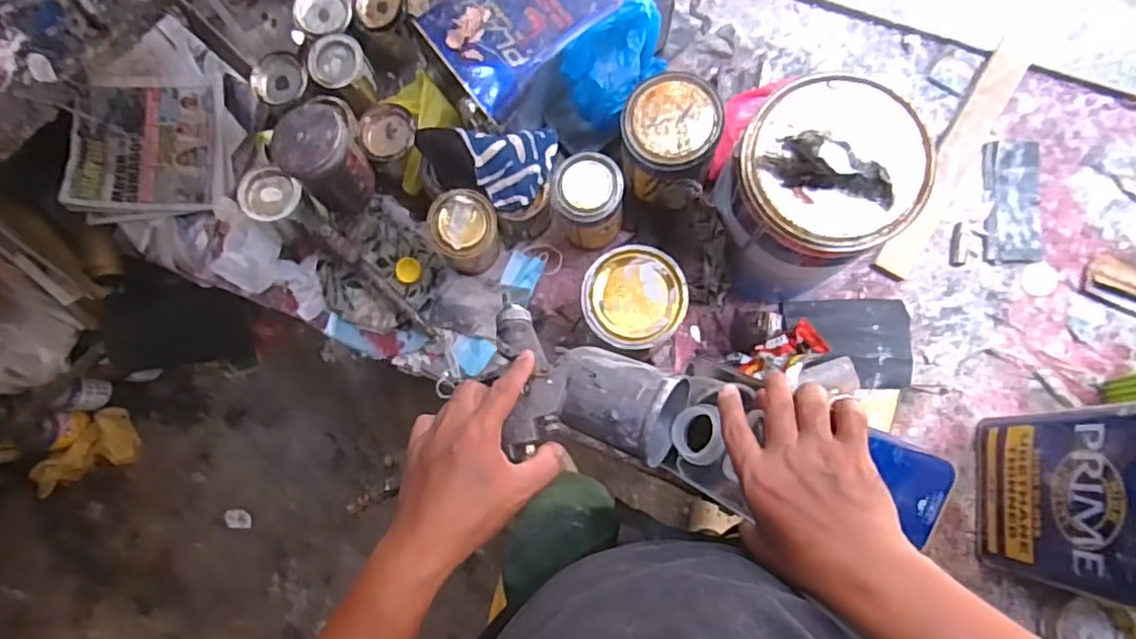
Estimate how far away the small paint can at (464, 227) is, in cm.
71.6
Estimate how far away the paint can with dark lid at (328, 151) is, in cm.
69.5
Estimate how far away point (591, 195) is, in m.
0.67
